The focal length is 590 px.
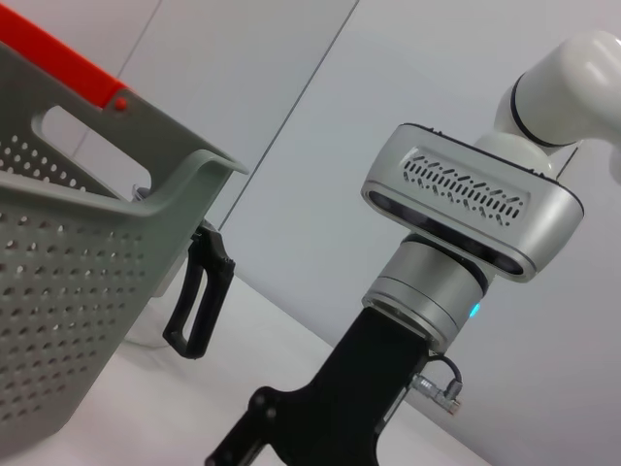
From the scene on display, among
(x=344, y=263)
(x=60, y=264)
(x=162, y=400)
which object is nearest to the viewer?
(x=60, y=264)

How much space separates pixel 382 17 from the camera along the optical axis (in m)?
0.877

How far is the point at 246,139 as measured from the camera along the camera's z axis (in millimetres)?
838

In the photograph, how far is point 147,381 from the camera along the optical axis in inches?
18.63

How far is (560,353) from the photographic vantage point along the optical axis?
814 millimetres

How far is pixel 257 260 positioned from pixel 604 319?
50.3cm

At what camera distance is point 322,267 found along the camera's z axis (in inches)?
35.87

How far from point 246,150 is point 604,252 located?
1.664ft

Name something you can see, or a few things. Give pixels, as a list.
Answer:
- black handle (201, 292)

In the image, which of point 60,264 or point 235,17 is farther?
point 235,17

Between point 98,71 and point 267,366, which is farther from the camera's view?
point 267,366

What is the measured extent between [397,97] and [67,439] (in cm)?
67.1

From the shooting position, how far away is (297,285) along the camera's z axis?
0.924 meters

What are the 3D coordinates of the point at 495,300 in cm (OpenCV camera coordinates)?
(26.9, 9.0, 83.7)

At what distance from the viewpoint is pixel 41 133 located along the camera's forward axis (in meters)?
0.420

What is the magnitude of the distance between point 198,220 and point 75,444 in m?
0.156

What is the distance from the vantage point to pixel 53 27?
481 mm

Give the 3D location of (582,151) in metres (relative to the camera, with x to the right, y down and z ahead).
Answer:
(0.374, -0.114, 0.802)
